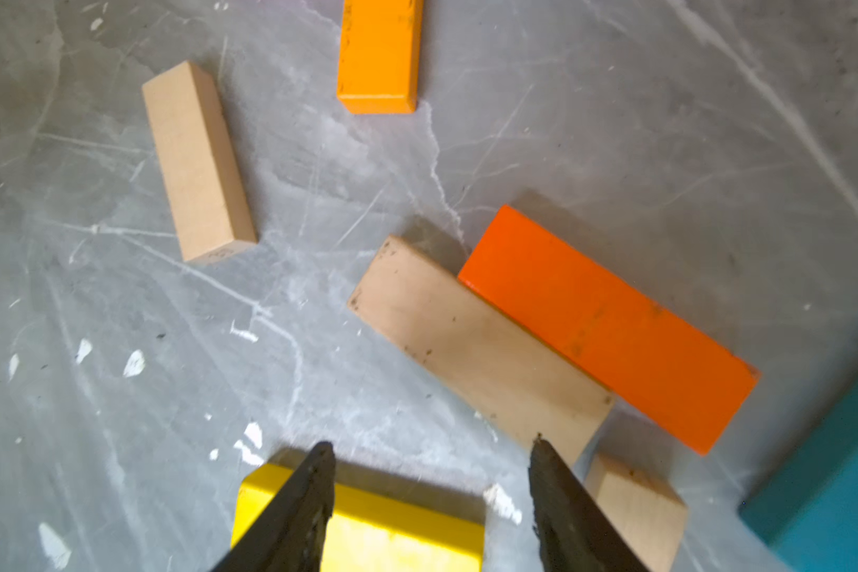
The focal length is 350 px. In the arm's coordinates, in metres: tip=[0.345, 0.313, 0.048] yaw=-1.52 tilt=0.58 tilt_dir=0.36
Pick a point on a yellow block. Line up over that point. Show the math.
Yellow block: at (363, 525)
Where the gripper would land: (448, 413)
Error right in the image ≈ -0.027 m
Error up in the image ≈ -0.032 m
Image right, in the arm's axes = (cos(yaw), sin(yaw)) = (cos(-1.52), sin(-1.52)) = (0.051, -0.999)
Image up, in the arm's axes = (-sin(yaw), cos(yaw)) = (0.999, 0.051)
Move = error right × image right + error up × image up = -0.027 × (0.051, -0.999) + (-0.032) × (0.999, 0.051) = (-0.033, 0.025) m
Goal = tip + move = (0.345, 0.313) + (-0.033, 0.025) = (0.312, 0.338) m
Length of the move = √((-0.033)² + 0.025²) = 0.041 m
Already lined up (within 0.02 m)? 0.041 ≥ 0.02, so no
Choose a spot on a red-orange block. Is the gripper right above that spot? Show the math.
Red-orange block: at (608, 323)
Where the gripper would land: (448, 413)
Error right in the image ≈ 0.053 m
Error up in the image ≈ 0.033 m
Image right, in the arm's axes = (cos(yaw), sin(yaw)) = (cos(-1.52), sin(-1.52)) = (0.051, -0.999)
Image up, in the arm's axes = (-sin(yaw), cos(yaw)) = (0.999, 0.051)
Move = error right × image right + error up × image up = 0.053 × (0.051, -0.999) + 0.033 × (0.999, 0.051) = (0.036, -0.051) m
Goal = tip + move = (0.345, 0.313) + (0.036, -0.051) = (0.381, 0.262) m
Length of the move = √(0.036² + (-0.051)²) = 0.062 m
Lined up (within 0.02 m)? 0.062 ≥ 0.02, so no
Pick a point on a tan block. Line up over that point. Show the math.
Tan block: at (477, 345)
Where the gripper would land: (448, 413)
Error right in the image ≈ 0.011 m
Error up in the image ≈ 0.025 m
Image right, in the arm's axes = (cos(yaw), sin(yaw)) = (cos(-1.52), sin(-1.52)) = (0.051, -0.999)
Image up, in the arm's axes = (-sin(yaw), cos(yaw)) = (0.999, 0.051)
Move = error right × image right + error up × image up = 0.011 × (0.051, -0.999) + 0.025 × (0.999, 0.051) = (0.026, -0.010) m
Goal = tip + move = (0.345, 0.313) + (0.026, -0.010) = (0.371, 0.303) m
Length of the move = √(0.026² + (-0.010)²) = 0.028 m
Already lined up (within 0.02 m)? 0.028 ≥ 0.02, so no
